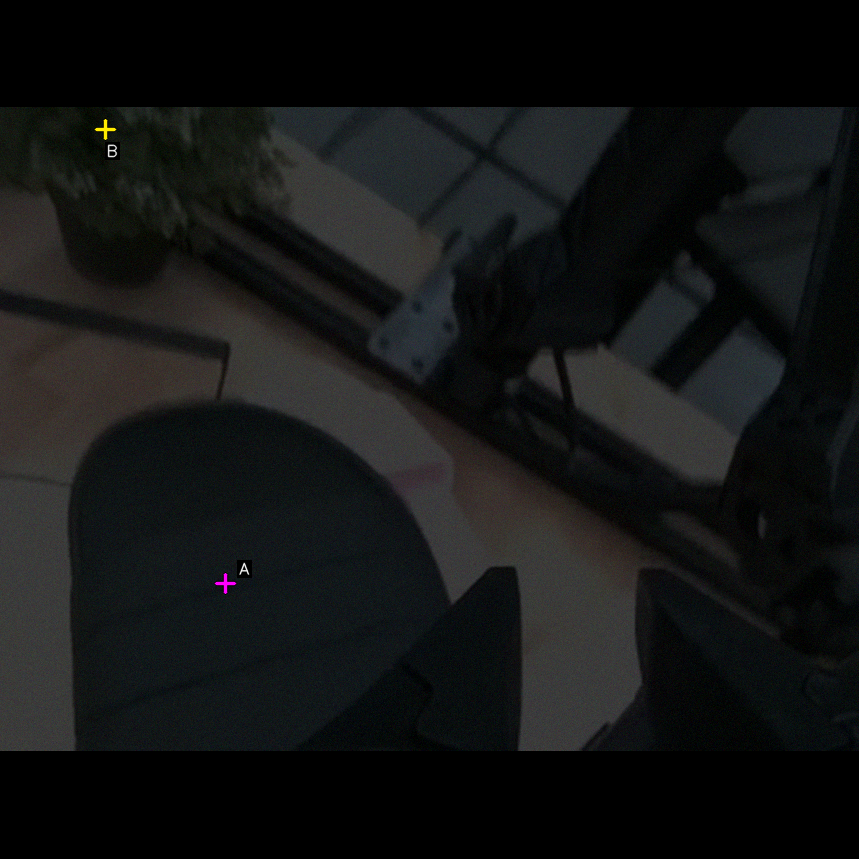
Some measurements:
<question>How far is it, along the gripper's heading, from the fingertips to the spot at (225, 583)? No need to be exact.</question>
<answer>about 7 centimeters</answer>
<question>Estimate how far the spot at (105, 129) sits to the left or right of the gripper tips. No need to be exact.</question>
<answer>22 centimeters to the left</answer>
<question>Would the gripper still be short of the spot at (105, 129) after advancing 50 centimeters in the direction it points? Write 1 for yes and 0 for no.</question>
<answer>0</answer>
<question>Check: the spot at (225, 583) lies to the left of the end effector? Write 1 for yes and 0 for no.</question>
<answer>1</answer>
